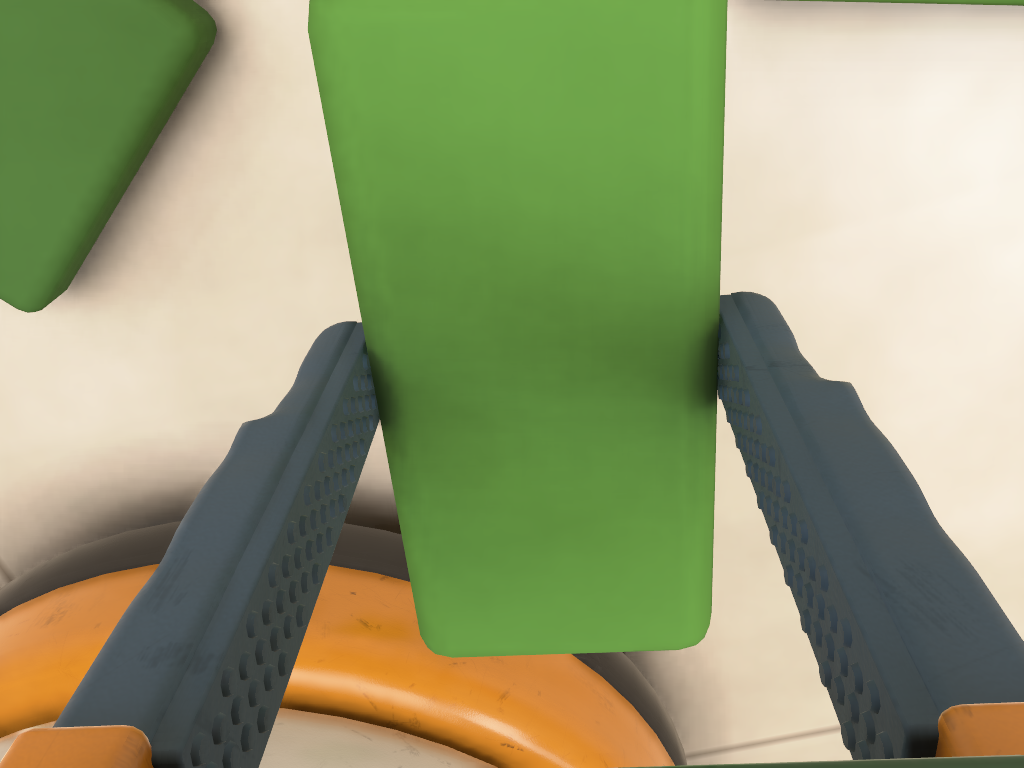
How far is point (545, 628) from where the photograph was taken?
7.10 inches

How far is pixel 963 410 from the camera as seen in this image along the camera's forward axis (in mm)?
389

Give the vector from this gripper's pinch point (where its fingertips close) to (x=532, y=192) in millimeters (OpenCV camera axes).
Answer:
(-3, -23, -31)

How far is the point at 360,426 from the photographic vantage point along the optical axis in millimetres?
148

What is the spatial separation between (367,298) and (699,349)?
59mm

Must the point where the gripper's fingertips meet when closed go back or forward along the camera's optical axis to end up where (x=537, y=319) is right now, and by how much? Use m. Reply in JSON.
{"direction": "back", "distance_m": 0.021}

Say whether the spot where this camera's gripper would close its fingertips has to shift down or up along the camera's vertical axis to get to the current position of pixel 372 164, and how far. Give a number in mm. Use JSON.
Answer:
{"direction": "up", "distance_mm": 28}

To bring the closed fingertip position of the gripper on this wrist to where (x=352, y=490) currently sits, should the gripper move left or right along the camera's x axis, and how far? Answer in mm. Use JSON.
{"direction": "left", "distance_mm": 33}

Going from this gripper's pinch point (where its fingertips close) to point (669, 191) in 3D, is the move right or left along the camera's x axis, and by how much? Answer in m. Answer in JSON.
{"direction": "right", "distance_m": 0.019}

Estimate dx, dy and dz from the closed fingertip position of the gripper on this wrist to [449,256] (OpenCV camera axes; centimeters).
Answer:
(-1.7, -1.4, -2.6)

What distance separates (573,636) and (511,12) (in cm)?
12.2

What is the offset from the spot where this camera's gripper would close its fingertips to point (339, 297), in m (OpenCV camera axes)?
(-0.080, -0.030, 0.199)

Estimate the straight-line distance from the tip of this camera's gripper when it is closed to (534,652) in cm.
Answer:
6.8

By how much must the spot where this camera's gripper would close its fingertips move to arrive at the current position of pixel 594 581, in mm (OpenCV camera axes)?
(10, 48, 6)

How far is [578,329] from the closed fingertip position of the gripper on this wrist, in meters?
0.021

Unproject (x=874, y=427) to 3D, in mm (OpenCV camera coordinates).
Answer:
(49, 6, 115)

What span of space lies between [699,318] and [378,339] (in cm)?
5.6

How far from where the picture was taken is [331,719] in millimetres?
320

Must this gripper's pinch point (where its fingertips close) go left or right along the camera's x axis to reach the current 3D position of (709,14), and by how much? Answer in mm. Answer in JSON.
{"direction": "right", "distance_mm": 22}

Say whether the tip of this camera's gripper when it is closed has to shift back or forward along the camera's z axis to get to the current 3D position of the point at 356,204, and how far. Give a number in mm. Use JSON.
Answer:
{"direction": "back", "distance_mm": 28}
